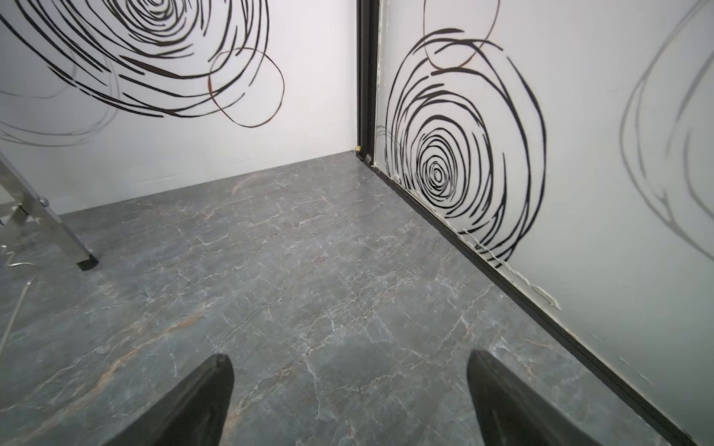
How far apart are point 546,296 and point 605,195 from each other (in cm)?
11.5

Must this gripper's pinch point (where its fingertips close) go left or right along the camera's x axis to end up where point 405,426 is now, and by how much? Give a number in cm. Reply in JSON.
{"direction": "right", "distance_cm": 3.8}

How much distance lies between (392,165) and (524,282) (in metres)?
0.299

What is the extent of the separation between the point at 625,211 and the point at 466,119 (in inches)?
6.86

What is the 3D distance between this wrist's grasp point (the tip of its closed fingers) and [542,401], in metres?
0.060

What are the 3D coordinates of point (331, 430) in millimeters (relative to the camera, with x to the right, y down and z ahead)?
(-11, 129, 164)

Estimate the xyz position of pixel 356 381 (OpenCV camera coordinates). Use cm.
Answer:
(0.6, 11.2, 18.6)

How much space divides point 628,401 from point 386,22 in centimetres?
49.9

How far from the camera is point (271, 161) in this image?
498mm

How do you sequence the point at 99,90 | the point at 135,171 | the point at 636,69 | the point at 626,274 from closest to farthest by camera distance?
1. the point at 636,69
2. the point at 626,274
3. the point at 99,90
4. the point at 135,171

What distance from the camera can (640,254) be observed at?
0.191 meters

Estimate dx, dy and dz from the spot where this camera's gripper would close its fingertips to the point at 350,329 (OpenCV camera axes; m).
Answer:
(0.002, 0.038, 0.123)

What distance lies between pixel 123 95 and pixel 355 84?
0.375 metres

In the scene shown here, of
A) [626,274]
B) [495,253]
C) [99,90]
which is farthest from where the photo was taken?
[99,90]

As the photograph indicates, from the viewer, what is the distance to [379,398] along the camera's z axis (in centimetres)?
17.7

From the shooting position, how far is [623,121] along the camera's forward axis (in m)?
0.182

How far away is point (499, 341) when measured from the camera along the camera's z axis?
20.3 cm

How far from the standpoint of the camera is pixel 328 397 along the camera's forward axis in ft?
0.584

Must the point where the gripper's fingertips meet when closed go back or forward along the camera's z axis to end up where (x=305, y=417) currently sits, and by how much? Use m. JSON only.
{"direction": "forward", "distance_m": 0.076}

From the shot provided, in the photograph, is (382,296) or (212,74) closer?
(382,296)

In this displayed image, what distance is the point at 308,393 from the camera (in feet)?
0.593

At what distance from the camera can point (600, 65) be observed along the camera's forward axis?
0.610 feet

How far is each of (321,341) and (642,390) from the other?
0.786 ft

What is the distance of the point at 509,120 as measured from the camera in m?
0.260

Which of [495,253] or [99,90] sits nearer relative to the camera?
[495,253]

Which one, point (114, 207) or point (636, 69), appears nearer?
point (636, 69)

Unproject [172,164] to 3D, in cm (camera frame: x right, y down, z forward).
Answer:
(-30.7, -9.3, 43.3)
